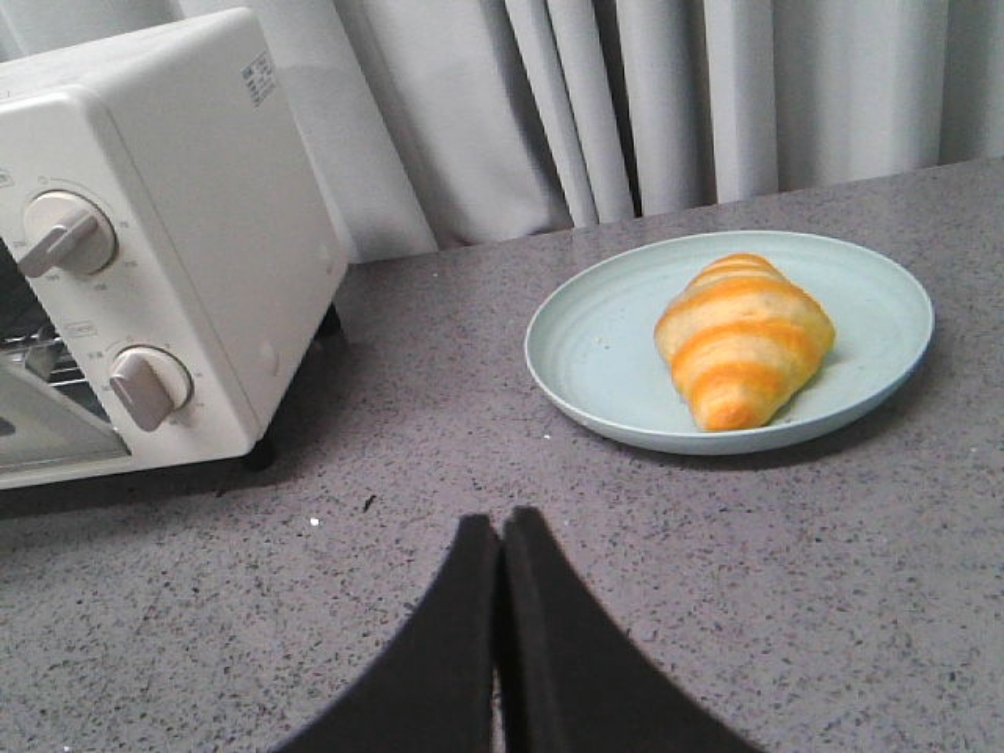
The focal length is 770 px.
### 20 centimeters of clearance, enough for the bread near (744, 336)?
Yes.

